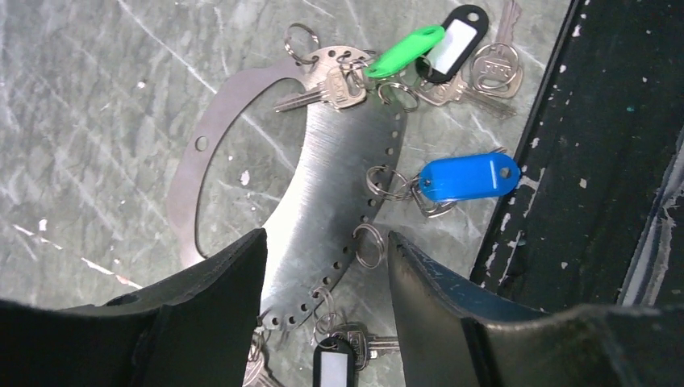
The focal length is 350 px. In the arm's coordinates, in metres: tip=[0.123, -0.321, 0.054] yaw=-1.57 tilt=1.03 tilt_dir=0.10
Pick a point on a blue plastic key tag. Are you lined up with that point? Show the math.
Blue plastic key tag: at (478, 176)
Where the gripper would land if lowered straight down: (341, 238)
Gap right in the image ≈ 0.070 m
Gap up in the image ≈ 0.031 m
Image right, in the arm's axes = (cos(yaw), sin(yaw)) = (cos(-1.57), sin(-1.57)) = (0.001, -1.000)
Image up, in the arm's axes = (-sin(yaw), cos(yaw)) = (1.000, 0.001)
Move = gap right × image right + gap up × image up = 0.070 × (0.001, -1.000) + 0.031 × (1.000, 0.001) = (0.031, -0.070) m
Target = tip + move = (0.123, -0.321) + (0.031, -0.070) = (0.154, -0.391) m
Distance to move = √(0.031² + (-0.070)²) = 0.077 m
Lined up (within 0.02 m)? 0.077 ≥ 0.02, so no
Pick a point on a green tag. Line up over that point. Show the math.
Green tag: at (426, 36)
Where the gripper would land if lowered straight down: (341, 238)
Gap right in the image ≈ 0.045 m
Gap up in the image ≈ 0.103 m
Image right, in the arm's axes = (cos(yaw), sin(yaw)) = (cos(-1.57), sin(-1.57)) = (0.001, -1.000)
Image up, in the arm's axes = (-sin(yaw), cos(yaw)) = (1.000, 0.001)
Move = gap right × image right + gap up × image up = 0.045 × (0.001, -1.000) + 0.103 × (1.000, 0.001) = (0.103, -0.045) m
Target = tip + move = (0.123, -0.321) + (0.103, -0.045) = (0.226, -0.366) m
Distance to move = √(0.103² + (-0.045)²) = 0.112 m
Already lined up (within 0.02 m)? 0.112 ≥ 0.02, so no
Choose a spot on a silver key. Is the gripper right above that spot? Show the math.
Silver key: at (331, 92)
Where the gripper would land if lowered straight down: (341, 238)
Gap right in the image ≈ -0.006 m
Gap up in the image ≈ 0.081 m
Image right, in the arm's axes = (cos(yaw), sin(yaw)) = (cos(-1.57), sin(-1.57)) = (0.001, -1.000)
Image up, in the arm's axes = (-sin(yaw), cos(yaw)) = (1.000, 0.001)
Move = gap right × image right + gap up × image up = -0.006 × (0.001, -1.000) + 0.081 × (1.000, 0.001) = (0.081, 0.006) m
Target = tip + move = (0.123, -0.321) + (0.081, 0.006) = (0.204, -0.315) m
Distance to move = √(0.081² + 0.006²) = 0.081 m
Lined up (within 0.02 m)? 0.081 ≥ 0.02, so no
